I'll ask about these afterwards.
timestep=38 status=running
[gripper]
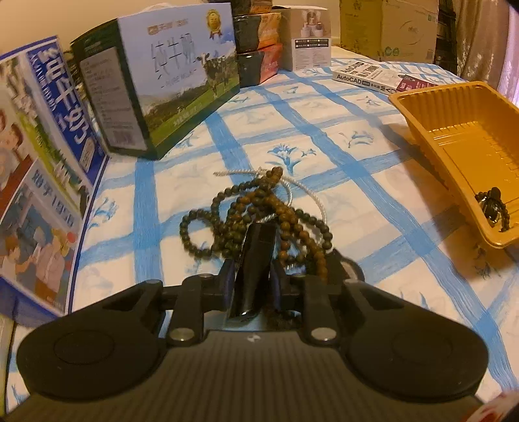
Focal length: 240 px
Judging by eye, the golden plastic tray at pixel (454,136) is 26.1 centimeters from the camera.
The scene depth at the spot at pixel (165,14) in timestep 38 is 22.3 centimeters.
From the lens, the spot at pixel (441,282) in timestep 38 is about 14.7 centimeters away.
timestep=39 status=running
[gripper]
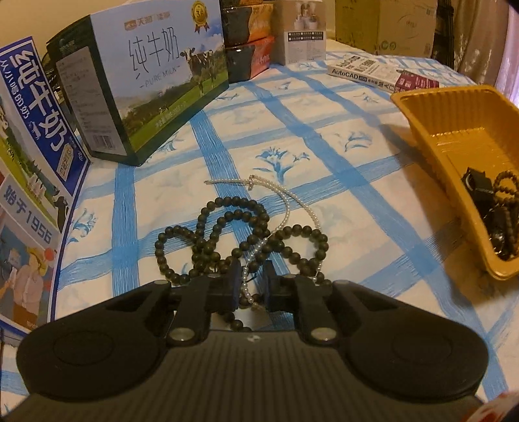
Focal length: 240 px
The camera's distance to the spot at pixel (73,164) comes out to 25.5 centimeters.
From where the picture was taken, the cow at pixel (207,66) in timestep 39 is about 35.0 centimeters away.
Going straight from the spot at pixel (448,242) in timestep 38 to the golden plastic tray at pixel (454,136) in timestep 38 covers 20.7 centimeters.
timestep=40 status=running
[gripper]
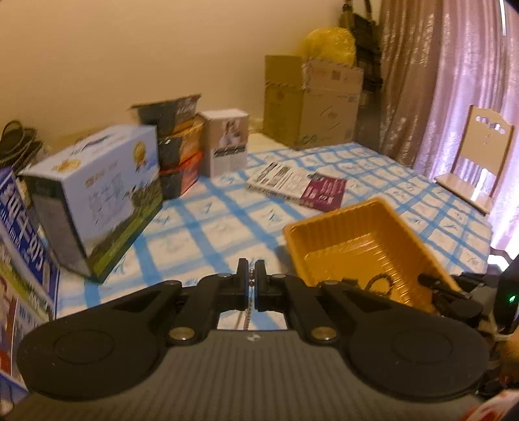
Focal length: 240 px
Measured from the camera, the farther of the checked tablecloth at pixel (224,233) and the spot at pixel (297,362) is the checked tablecloth at pixel (224,233).
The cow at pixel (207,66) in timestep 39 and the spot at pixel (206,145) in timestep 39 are 16.8 centimeters apart.
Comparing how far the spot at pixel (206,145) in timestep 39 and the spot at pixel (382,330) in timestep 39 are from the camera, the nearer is the spot at pixel (382,330) in timestep 39.
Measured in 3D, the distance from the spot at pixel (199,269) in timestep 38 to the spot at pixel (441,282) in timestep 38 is 20.3 centimeters.
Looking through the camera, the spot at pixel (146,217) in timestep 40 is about 48.2 centimeters away.
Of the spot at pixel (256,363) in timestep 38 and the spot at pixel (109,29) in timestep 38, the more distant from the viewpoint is the spot at pixel (109,29) in timestep 38.
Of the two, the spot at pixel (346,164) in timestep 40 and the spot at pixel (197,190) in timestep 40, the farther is the spot at pixel (346,164) in timestep 40.
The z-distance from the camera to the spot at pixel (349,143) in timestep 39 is 27.3 centimeters.
